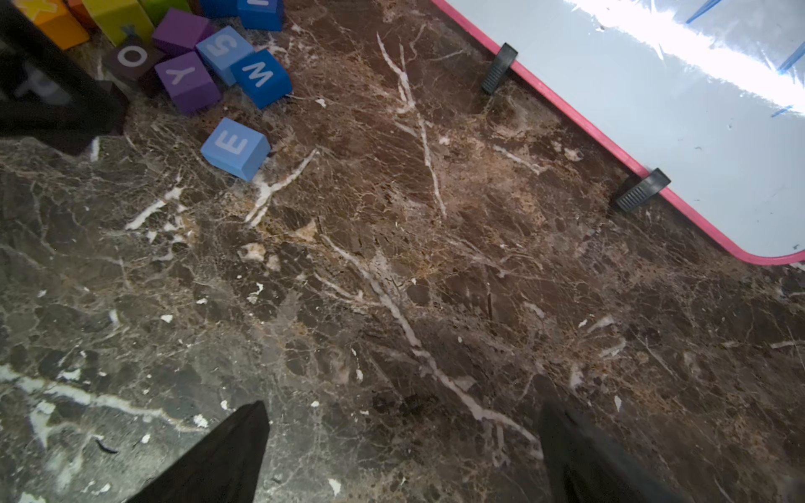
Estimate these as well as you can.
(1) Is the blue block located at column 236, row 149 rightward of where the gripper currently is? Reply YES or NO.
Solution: NO
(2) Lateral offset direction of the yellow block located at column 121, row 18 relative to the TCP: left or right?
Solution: left
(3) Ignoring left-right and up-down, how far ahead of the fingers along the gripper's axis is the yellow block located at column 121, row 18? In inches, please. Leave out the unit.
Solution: 7.0
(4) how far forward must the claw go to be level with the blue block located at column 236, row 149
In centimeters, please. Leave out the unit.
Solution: 13.4
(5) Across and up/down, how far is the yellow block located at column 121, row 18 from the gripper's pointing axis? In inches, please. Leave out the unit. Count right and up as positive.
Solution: -7.6, 5.5
